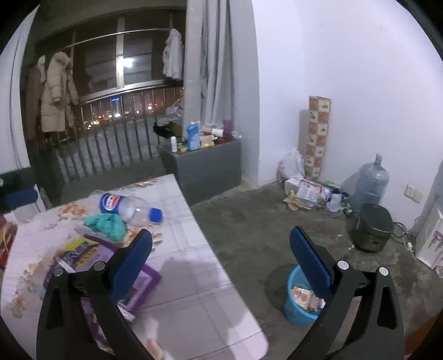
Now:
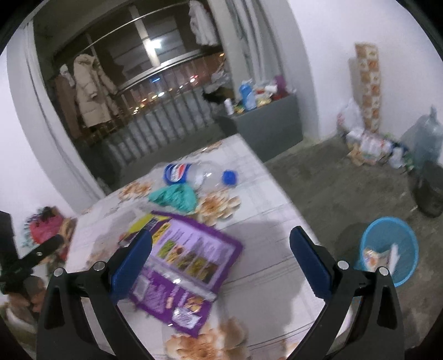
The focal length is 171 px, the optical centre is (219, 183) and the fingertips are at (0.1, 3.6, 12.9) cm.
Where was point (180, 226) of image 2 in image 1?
[106, 252]
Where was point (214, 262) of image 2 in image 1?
[134, 287]
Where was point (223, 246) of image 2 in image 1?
[142, 275]
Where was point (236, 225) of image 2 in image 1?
[156, 258]
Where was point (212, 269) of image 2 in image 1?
[131, 293]
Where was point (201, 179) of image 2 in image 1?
[131, 212]
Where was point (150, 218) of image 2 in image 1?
[83, 240]
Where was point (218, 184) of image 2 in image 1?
[146, 219]
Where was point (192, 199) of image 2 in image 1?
[121, 230]
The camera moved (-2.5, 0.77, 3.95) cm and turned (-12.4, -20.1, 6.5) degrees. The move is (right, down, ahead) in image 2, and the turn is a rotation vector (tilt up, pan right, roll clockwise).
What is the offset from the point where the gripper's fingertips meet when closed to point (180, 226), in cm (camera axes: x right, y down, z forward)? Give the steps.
Same point in image 1: (106, 252)
Lens distortion: too large to triangulate
Depth ≈ 26.3 cm
Right of the camera ≈ -6.3 cm
Down from the camera ≈ 7.0 cm
From the fingertips = (right, down, depth) - fingertips = (-6.3, 7.0, 26.3) - (0.1, 3.6, 12.9) = (-6.4, 3.4, 13.4) cm
Between the fingers? no
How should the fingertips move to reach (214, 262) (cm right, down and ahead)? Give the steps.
Same point in image 1: (134, 287)
Lens distortion: too large to triangulate
Depth ≈ 21.3 cm
Right of the camera ≈ -0.6 cm
Down from the camera ≈ 10.6 cm
From the fingertips = (right, down, depth) - fingertips = (-0.6, 10.6, 21.3) - (0.1, 3.6, 12.9) = (-0.7, 7.0, 8.4) cm
Between the fingers? no
